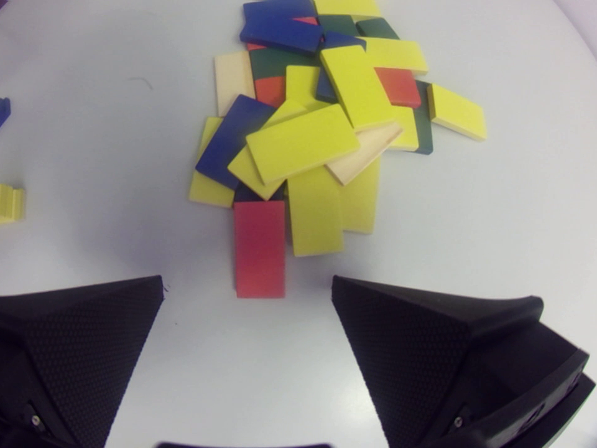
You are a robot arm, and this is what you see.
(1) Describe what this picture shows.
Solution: A pile of flat coloured blocks lies on a pale surface, with two black gripper fingers reaching in from the bottom corners.
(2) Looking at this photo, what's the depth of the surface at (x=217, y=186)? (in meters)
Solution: 0.124 m.
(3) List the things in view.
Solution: Coloured blocks, a pale surface, black gripper fingers.
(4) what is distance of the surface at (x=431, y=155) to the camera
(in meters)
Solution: 0.136 m.
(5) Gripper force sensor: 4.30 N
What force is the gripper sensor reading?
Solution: The gripper force sensor reads 4.30 N.
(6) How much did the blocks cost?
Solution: The photo can't tell me what they cost.
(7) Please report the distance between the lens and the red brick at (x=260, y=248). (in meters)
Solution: 0.119 m.
